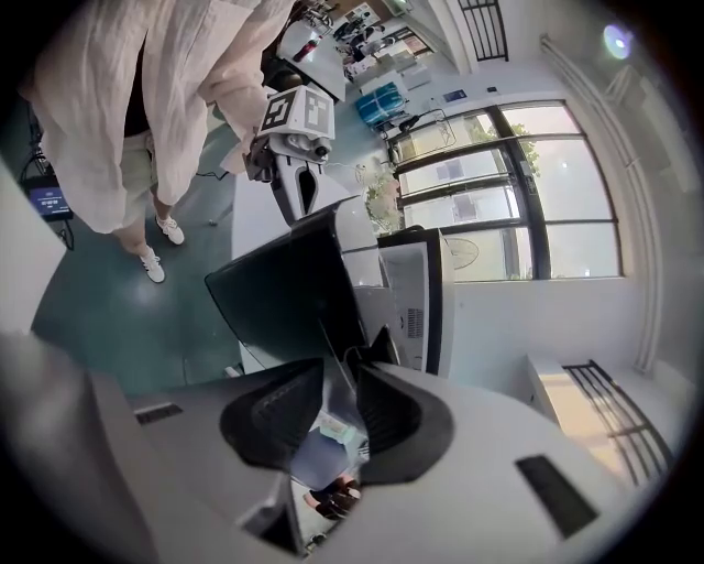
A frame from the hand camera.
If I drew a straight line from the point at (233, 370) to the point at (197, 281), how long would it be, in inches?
24.6 in

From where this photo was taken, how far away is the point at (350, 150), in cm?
222.7 cm

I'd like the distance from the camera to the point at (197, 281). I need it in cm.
81.7 cm

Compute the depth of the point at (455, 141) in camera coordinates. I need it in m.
2.214 m

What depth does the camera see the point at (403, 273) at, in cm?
45.0 cm

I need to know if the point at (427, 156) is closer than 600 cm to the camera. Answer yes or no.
yes

